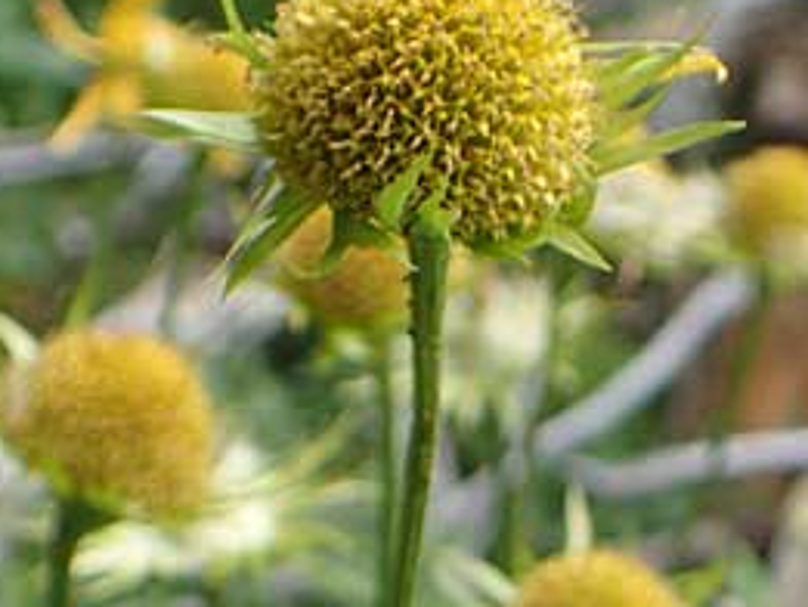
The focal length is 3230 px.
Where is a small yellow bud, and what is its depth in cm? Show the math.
Location: (112, 422)
Opposite edges: (7, 373), (208, 466)
Size in the image = sqrt((208 - 7)^2 + (466 - 373)^2) = 221 px
Real size: about 2.1 cm
Distance from the camera = focal length * real size / size in the image = 3230 * 2.1 / 221 = 30.7 cm
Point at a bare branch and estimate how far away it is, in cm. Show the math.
Location: (648, 366)
Opposite edges: (540, 459), (750, 280)
Size in the image = sqrt((750 - 540)^2 + (459 - 280)^2) = 276 px
Real size: about 4.8 cm
Distance from the camera = focal length * real size / size in the image = 3230 * 4.8 / 276 = 56.2 cm
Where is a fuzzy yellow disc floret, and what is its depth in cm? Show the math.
Location: (431, 82)
Opposite edges: (277, 35), (592, 128)
Size in the image = sqrt((592 - 277)^2 + (128 - 35)^2) = 328 px
Real size: about 2.5 cm
Distance from the camera = focal length * real size / size in the image = 3230 * 2.5 / 328 = 24.6 cm
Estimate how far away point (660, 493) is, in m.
0.535
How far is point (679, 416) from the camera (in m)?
0.625
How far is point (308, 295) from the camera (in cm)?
31.2
